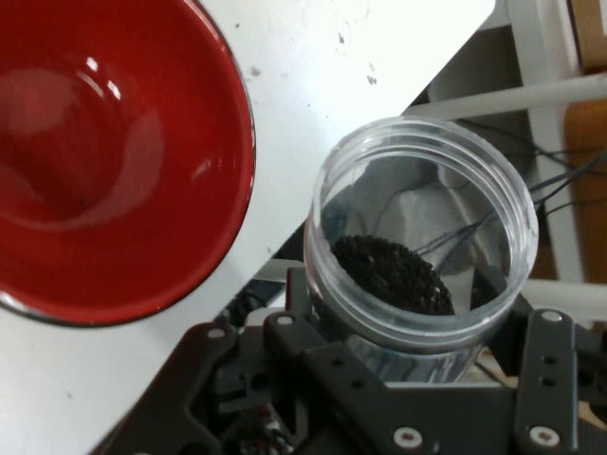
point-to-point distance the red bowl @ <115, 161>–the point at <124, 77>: 1.6 inches
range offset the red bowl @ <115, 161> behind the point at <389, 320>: 5.3 inches
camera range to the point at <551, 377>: 4.6 inches
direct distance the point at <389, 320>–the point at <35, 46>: 7.8 inches
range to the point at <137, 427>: 4.1 inches
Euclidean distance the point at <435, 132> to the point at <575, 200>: 41.0 inches
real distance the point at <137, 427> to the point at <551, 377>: 3.2 inches
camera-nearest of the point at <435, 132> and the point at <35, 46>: The point at <435, 132>
